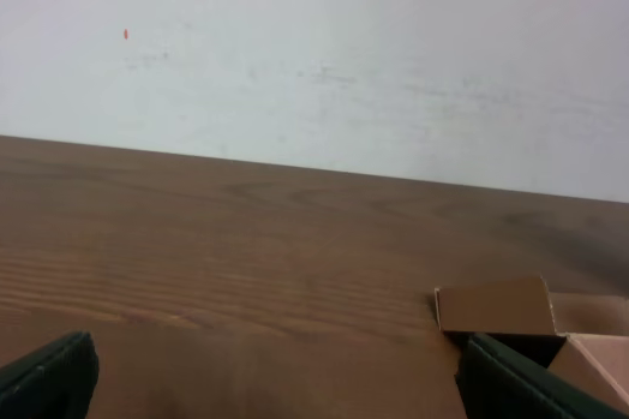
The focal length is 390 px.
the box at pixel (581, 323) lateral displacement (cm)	right: 26.6
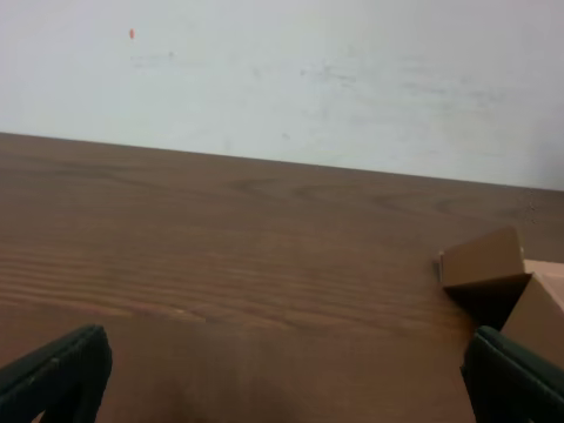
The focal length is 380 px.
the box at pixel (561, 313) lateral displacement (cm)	right: 16.5
